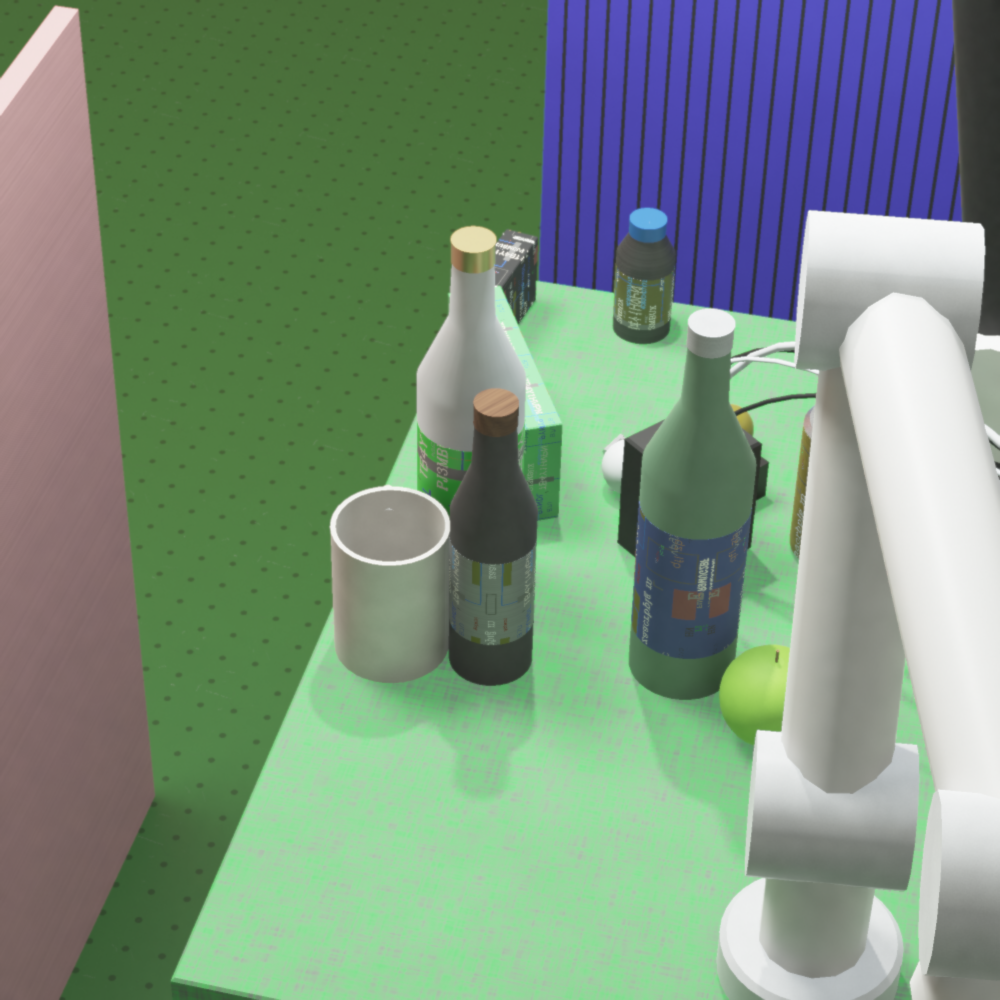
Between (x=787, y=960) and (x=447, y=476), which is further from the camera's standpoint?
(x=447, y=476)

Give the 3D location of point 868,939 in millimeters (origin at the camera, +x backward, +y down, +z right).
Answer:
(-1619, 274, 229)

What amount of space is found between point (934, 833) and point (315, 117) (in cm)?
272.1

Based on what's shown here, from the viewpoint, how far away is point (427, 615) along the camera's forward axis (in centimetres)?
180.4

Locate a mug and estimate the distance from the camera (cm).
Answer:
(390,597), 178.0 cm

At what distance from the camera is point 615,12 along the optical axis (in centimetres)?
237.0

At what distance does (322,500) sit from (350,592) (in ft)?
4.47

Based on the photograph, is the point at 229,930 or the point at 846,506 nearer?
the point at 846,506

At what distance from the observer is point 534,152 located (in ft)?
12.27

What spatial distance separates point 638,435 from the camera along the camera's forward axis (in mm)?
1884

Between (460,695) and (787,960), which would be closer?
(787,960)

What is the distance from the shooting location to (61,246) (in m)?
2.21

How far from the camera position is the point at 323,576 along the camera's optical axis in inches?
119.76

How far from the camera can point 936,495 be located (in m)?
1.32

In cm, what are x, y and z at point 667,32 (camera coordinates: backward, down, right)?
(-237.0, -42.6, 15.3)

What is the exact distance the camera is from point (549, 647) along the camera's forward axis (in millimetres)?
1864

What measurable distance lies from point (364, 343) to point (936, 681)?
2178 millimetres

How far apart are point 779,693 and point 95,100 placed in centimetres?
233.3
